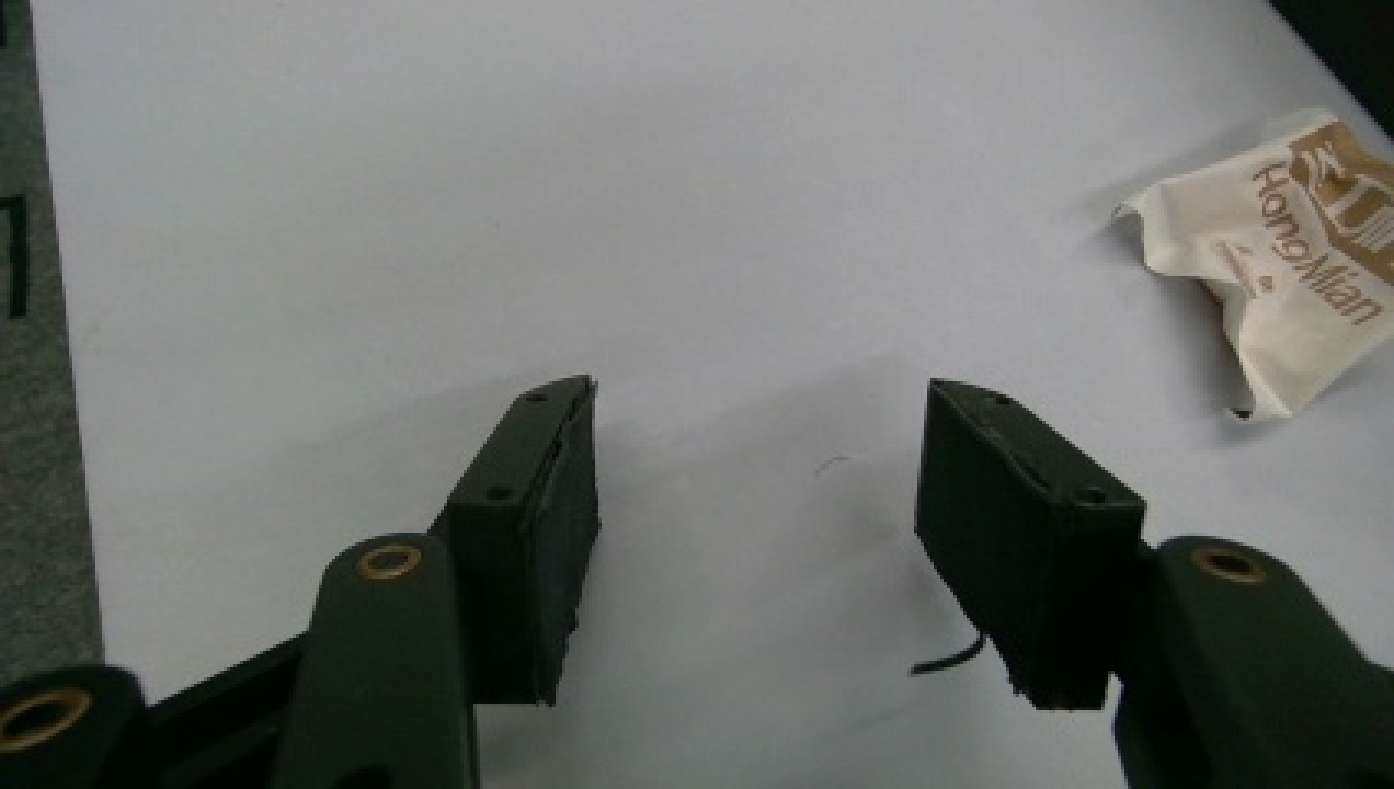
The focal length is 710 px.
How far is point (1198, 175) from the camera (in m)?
0.13
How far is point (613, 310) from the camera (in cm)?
12.0
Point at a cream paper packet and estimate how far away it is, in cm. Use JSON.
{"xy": [1270, 225], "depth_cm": 12.8}
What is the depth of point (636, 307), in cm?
12.1
